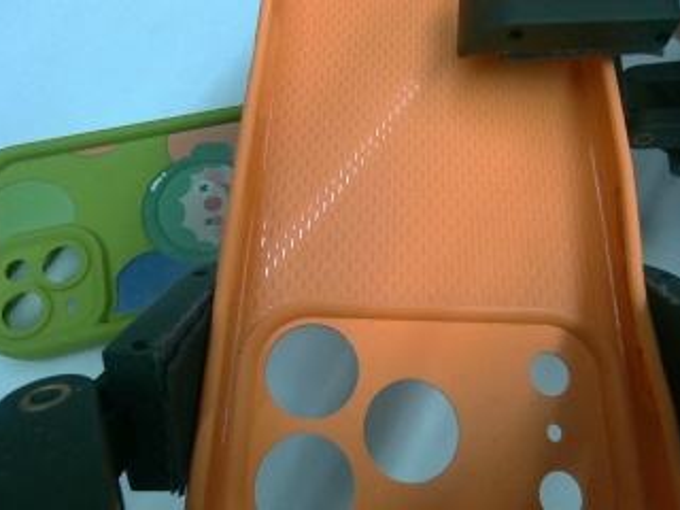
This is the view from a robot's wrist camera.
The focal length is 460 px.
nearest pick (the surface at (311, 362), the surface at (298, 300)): The surface at (298, 300).
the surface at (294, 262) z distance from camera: 8.1 cm.
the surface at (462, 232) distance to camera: 8.1 cm.
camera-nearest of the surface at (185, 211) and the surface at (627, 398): The surface at (627, 398).
